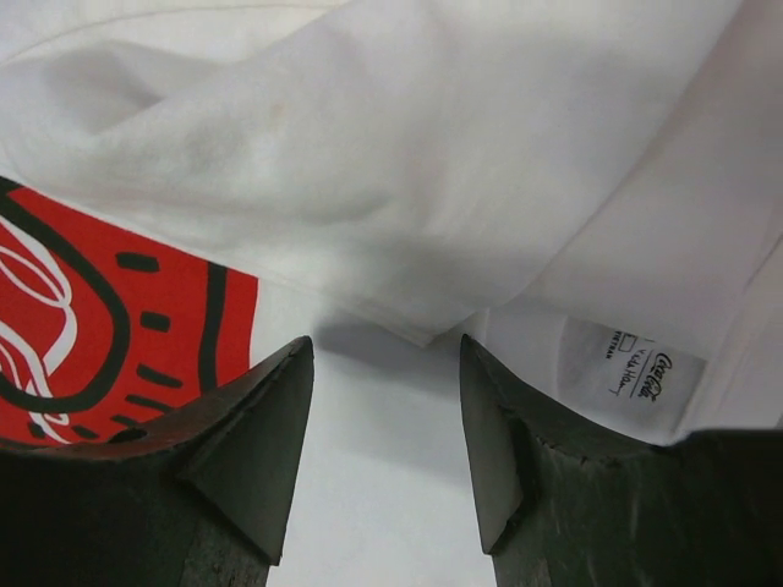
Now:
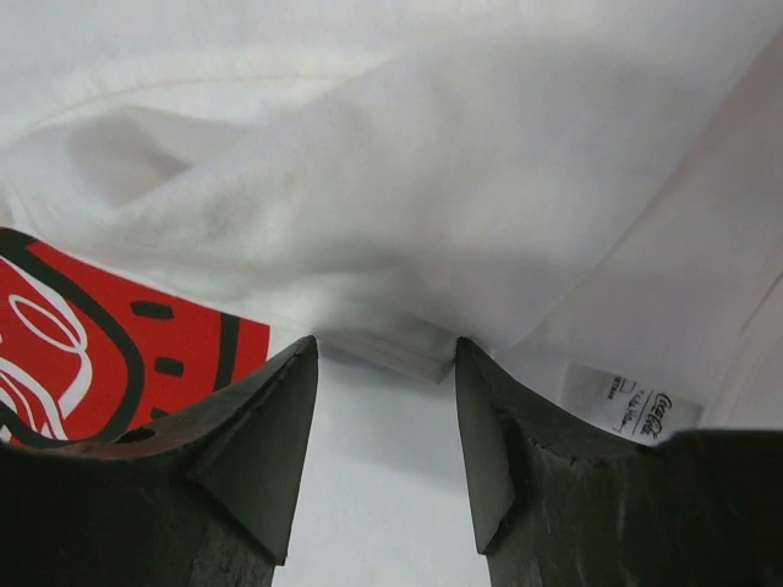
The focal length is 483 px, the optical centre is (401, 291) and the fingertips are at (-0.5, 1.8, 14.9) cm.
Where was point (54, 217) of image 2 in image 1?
[33, 152]
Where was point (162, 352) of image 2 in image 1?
[148, 307]
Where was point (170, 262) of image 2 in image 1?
[156, 202]
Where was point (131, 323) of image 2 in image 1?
[116, 276]
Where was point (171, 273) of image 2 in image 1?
[158, 216]
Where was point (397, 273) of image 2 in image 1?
[389, 221]
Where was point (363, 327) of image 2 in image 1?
[355, 285]
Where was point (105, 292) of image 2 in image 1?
[90, 243]
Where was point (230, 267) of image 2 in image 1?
[215, 206]
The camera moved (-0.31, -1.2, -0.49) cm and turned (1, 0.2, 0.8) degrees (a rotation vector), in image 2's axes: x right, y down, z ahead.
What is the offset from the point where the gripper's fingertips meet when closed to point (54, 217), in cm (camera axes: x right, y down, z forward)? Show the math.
Same point in image 1: (33, 152)
Lens distortion: small
Corrected for the turn = (33, 152) rotated by (-1, -0.2, -0.8) degrees = (30, 166)
Shift in y = 166 - 217 = -51 px
Pixels from centre = 166 - 291 = -125 px
Depth = (focal length * move down - pixels from centre * move ahead) / shift = (483 * (-1.2) - (-125) * (-0.49)) / (-51) = (-579.6 - 61.25) / (-51) = -640.85 / (-51) = 12.6 cm
Right of the camera ≈ -9.2 cm
Down from the camera ≈ -2.0 cm
From the fingertips = (right, down, depth) - fingertips = (-9.2, -2.0, 12.6) - (-0.5, 1.8, 14.9) = (-8.7, -3.8, -2.3) cm
Would the fingertips close on that exact spot? no
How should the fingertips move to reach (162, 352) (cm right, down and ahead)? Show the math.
Same point in image 1: (148, 307)
Lens distortion: small
Corrected for the turn = (148, 307) rotated by (-1, -0.2, -0.8) degrees = (146, 319)
Shift in y = 319 - 352 = -33 px
Pixels from centre = 319 - 291 = 28 px
Depth = (focal length * move down - pixels from centre * move ahead) / shift = (483 * (-1.2) - 28 * (-0.49)) / (-33) = (-579.6 - (-13.72)) / (-33) = -565.88 / (-33) = 17.1 cm
Right of the camera = (x - centre x) * depth / focal length = (162 - 401) * 17.1 / 483 = -8.5 cm
Down from the camera = (y - centre y) * depth / focal length = (352 - 291) * 17.1 / 483 = 2.2 cm
From the fingertips = (right, down, depth) - fingertips = (-8.5, 2.2, 17.1) - (-0.5, 1.8, 14.9) = (-8.0, 0.4, 2.2) cm
Would the fingertips close on that exact spot? no
